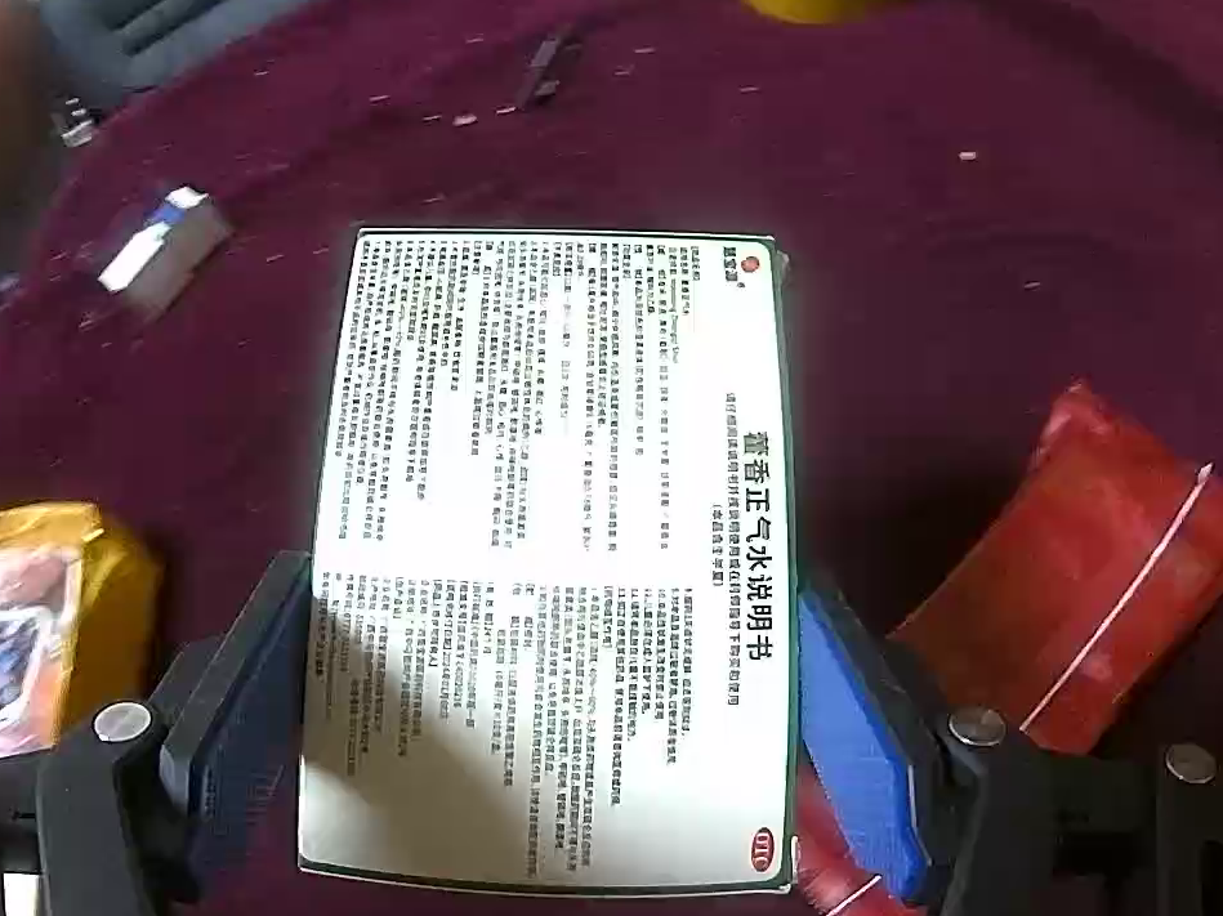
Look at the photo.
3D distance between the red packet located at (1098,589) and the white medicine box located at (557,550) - 15.9 centimetres
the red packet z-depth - 16.6 centimetres
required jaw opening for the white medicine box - 7.1 centimetres
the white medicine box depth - 11.1 centimetres
